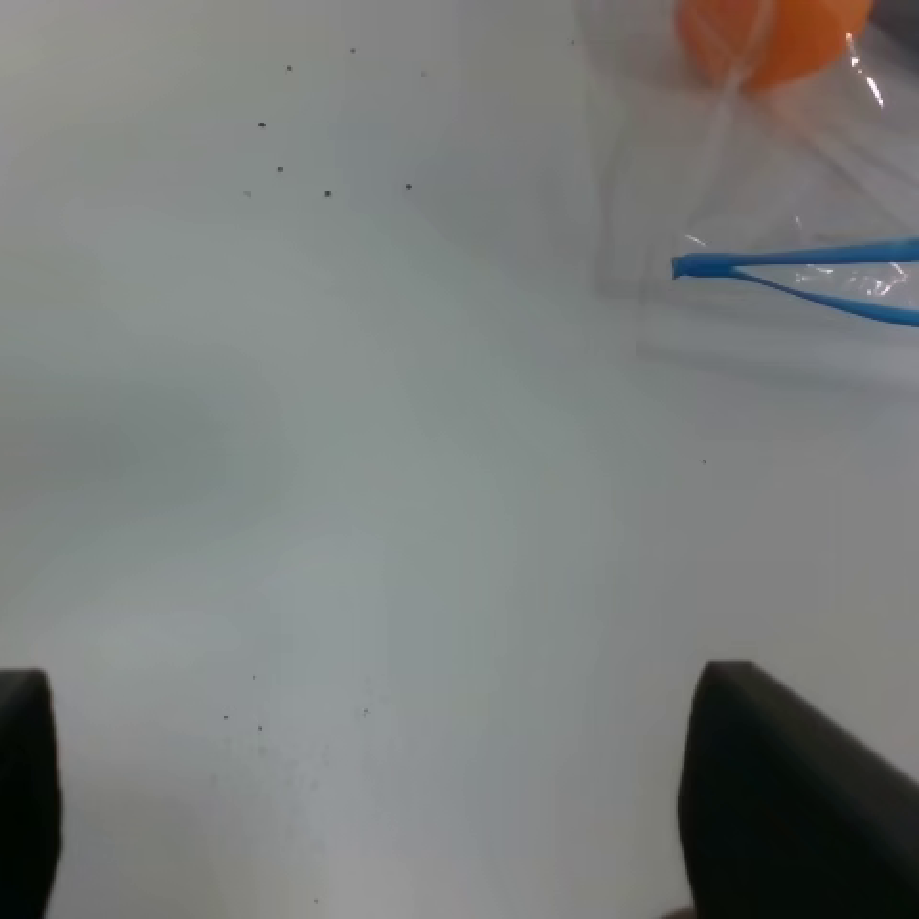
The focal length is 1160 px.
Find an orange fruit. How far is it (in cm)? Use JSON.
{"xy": [764, 43], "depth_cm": 53.0}
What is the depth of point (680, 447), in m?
0.425
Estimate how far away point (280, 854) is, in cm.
34.3
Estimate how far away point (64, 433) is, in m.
0.409
